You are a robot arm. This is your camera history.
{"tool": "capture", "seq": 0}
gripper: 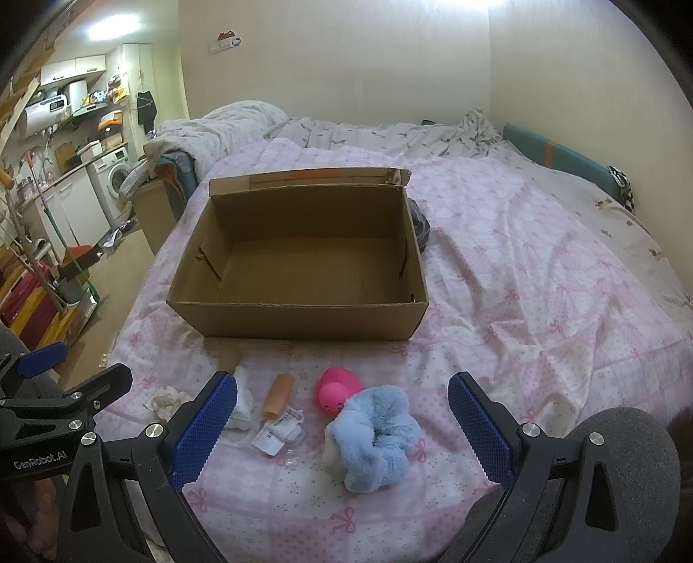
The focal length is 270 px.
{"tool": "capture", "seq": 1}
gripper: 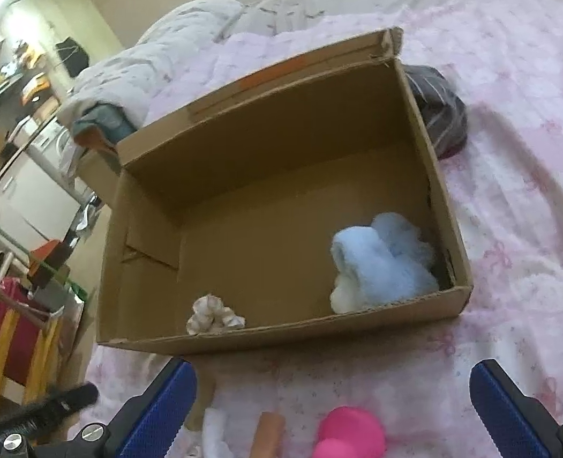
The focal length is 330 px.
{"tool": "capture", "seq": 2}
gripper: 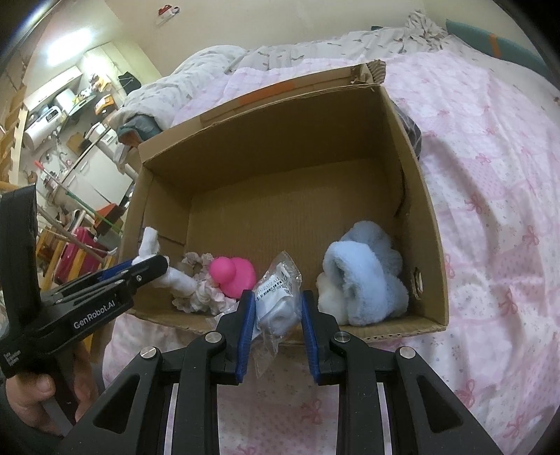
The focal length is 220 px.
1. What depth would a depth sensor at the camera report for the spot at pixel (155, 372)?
Roughly 5.6 cm from the viewpoint.
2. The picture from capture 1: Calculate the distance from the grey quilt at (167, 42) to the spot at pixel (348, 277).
roughly 90.9 cm
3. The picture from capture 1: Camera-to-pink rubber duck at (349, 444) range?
Looks like 15.6 cm.
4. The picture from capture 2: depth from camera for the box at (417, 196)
It's about 11.5 cm away.
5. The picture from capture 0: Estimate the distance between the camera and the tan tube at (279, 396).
I'd estimate 25.2 cm.
